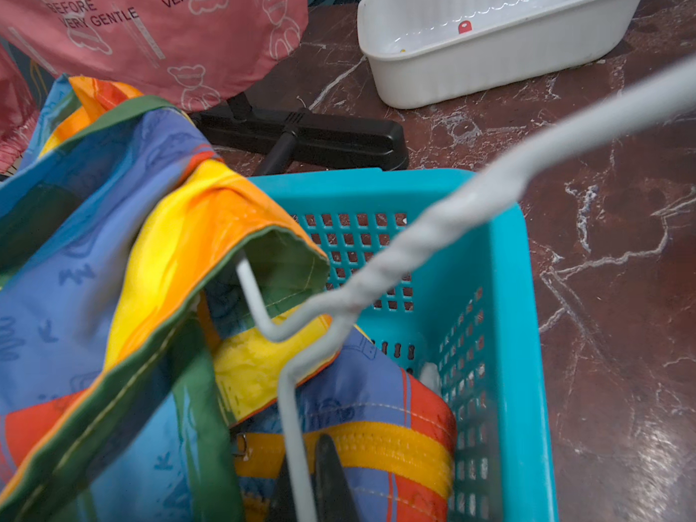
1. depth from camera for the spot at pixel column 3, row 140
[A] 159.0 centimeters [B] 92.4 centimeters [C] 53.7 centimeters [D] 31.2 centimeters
[D]
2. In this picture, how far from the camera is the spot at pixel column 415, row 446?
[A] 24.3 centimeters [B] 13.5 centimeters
[B]
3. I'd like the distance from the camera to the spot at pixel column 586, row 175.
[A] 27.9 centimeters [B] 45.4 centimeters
[A]
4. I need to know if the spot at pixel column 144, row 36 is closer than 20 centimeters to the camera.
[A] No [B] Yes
[A]
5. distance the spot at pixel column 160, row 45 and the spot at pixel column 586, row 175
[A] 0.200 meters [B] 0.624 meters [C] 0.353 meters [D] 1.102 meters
[C]
